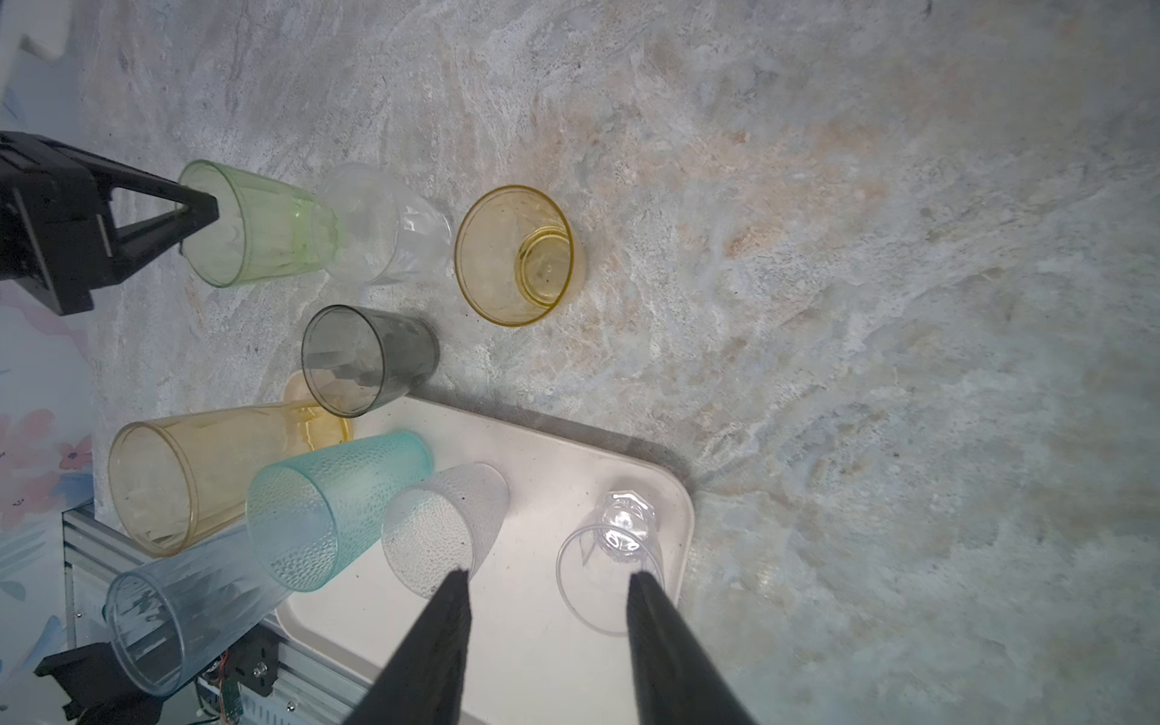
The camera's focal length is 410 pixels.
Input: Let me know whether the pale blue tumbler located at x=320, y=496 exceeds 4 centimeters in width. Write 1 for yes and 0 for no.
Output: 1
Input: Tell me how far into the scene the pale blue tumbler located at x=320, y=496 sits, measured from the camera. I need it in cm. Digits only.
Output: 25.0
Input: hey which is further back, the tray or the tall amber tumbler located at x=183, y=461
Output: tray
